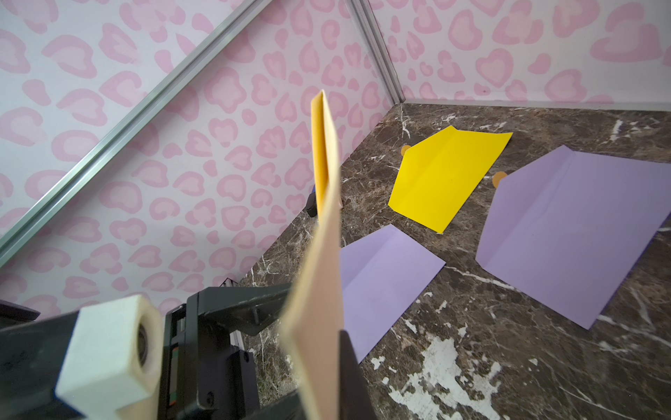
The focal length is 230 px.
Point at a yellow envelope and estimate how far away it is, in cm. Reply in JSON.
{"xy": [446, 163], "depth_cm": 46.8}
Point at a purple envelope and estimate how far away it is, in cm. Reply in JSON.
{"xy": [578, 212], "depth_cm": 30.5}
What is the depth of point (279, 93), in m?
0.585
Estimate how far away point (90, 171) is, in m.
0.437
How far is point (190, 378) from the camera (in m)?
0.130
